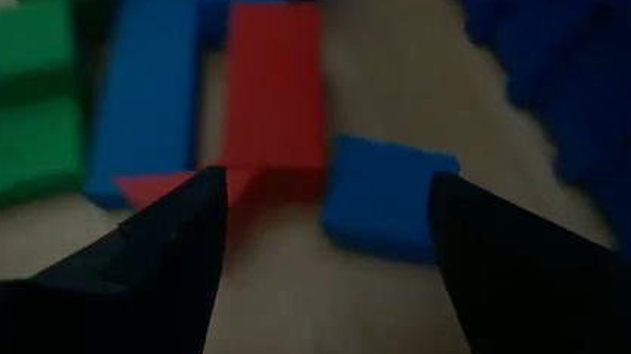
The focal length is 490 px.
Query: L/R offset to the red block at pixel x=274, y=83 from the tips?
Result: 1.3 cm to the left
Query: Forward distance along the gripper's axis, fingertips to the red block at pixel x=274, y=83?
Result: 4.9 cm
